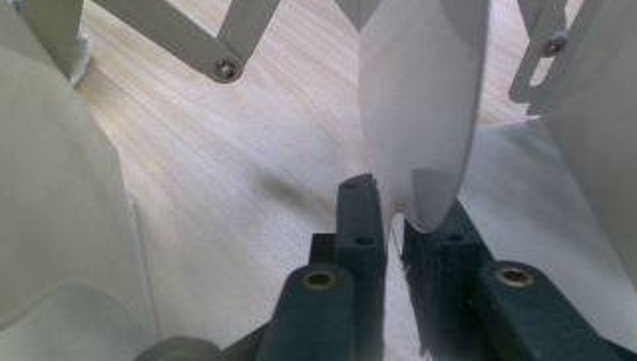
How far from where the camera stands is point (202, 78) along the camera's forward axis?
0.226 metres

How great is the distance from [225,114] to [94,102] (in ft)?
0.217

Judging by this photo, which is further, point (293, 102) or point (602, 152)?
point (293, 102)

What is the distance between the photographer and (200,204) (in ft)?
0.609

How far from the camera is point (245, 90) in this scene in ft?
0.722

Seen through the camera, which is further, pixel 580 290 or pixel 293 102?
pixel 293 102

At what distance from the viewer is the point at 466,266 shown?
2.91 inches

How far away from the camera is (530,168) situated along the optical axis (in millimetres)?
187

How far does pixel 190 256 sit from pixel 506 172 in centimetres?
13.8

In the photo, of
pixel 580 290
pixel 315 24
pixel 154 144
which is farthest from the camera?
pixel 315 24

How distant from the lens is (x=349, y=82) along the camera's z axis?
0.220 meters

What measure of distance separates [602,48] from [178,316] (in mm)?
187

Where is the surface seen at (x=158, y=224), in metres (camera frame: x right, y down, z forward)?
(-0.065, 0.018, 0.181)

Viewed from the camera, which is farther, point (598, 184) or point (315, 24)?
point (315, 24)

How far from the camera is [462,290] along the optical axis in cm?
7.4

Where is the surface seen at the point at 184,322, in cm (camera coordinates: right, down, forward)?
(-4.8, 5.1, 15.9)

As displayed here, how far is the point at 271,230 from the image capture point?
0.177 metres

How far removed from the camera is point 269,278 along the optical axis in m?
0.166

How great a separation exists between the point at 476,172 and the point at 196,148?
127 mm

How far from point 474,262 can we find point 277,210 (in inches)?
4.61

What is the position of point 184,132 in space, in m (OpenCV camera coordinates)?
(-0.062, -0.022, 0.207)

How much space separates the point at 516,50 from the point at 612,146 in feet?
0.299

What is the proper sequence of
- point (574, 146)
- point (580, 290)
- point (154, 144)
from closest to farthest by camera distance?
1. point (580, 290)
2. point (574, 146)
3. point (154, 144)
